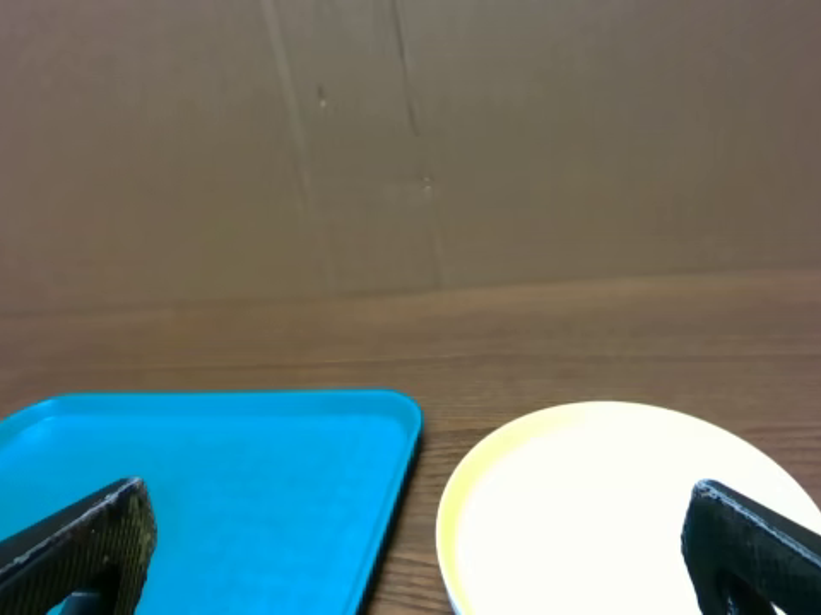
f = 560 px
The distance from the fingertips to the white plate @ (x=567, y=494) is 10.1 inches.
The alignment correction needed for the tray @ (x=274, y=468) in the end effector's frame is 4.2 inches to the left and 8.2 inches down.
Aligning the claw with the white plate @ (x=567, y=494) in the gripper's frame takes 3.4 inches to the right and 6.5 inches down.
